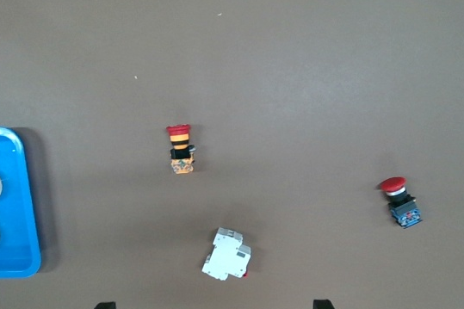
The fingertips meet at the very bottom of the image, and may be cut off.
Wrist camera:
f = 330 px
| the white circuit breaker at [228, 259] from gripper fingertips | 39.4 centimeters |
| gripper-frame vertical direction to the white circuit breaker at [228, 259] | down |
